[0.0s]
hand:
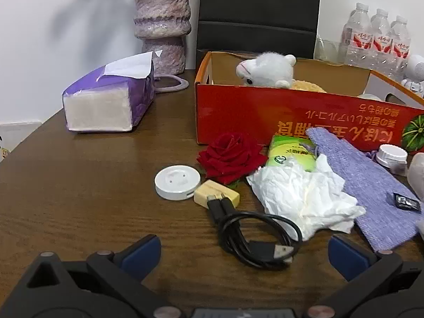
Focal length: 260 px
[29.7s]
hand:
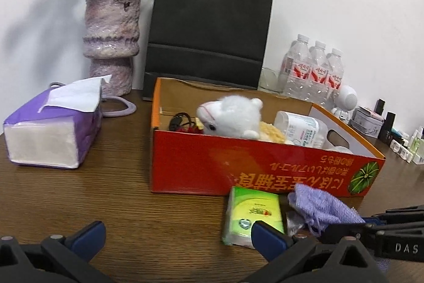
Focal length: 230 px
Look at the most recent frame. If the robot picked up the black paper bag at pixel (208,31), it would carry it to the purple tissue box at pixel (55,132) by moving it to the left in the frame.
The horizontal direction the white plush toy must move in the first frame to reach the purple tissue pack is left.
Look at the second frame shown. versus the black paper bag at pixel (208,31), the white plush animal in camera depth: closer
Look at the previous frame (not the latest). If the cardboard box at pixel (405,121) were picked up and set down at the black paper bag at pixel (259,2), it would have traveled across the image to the left.
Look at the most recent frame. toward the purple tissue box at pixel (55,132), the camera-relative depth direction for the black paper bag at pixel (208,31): closer
